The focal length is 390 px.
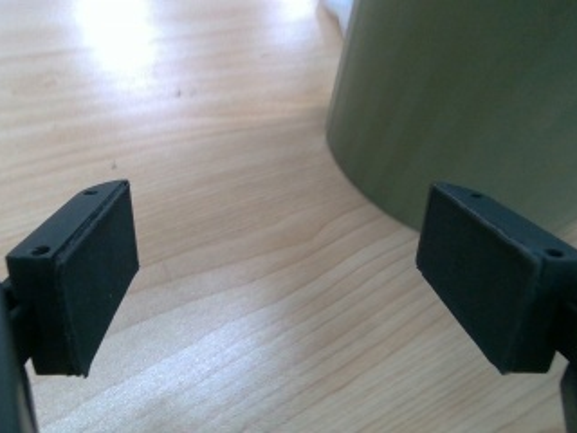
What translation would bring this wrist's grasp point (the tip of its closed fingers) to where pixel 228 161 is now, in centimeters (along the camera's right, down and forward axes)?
(-3.2, -2.8, 12.3)

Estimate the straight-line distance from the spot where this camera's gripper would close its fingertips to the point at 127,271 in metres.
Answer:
0.04

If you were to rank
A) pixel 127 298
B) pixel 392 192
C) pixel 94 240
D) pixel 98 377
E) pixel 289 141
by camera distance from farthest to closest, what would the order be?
pixel 289 141
pixel 392 192
pixel 127 298
pixel 98 377
pixel 94 240

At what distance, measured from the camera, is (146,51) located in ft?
0.94

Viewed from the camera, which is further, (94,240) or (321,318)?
(321,318)

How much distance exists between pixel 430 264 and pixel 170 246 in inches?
4.88

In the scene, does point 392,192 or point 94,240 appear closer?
point 94,240

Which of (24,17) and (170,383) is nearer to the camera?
(170,383)

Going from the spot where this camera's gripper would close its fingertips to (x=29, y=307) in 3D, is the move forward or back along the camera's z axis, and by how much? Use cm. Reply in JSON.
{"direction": "back", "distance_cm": 4.0}

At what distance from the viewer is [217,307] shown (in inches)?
6.79

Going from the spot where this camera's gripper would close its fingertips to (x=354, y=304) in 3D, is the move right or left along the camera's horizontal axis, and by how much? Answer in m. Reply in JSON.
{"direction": "right", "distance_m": 0.035}

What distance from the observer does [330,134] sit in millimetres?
250

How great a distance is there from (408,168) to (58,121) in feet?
0.66

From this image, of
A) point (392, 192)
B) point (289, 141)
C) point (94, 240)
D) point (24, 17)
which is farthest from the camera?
point (24, 17)

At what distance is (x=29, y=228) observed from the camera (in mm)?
177

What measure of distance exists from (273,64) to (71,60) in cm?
14.8

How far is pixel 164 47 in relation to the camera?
0.29 metres

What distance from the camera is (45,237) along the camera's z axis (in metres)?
0.07

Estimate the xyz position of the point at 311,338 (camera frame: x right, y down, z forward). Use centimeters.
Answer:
(1.0, 5.3, 17.3)

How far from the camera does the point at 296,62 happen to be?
0.32 meters

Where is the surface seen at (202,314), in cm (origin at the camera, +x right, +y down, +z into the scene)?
(-3.8, 4.3, 16.9)

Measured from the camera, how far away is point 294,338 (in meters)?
0.17

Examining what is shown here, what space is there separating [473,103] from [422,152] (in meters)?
0.03

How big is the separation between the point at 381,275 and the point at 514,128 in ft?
0.28

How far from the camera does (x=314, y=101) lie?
285 millimetres

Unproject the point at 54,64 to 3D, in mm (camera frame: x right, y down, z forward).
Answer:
(-162, -106, 257)

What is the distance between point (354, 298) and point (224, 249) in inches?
2.63
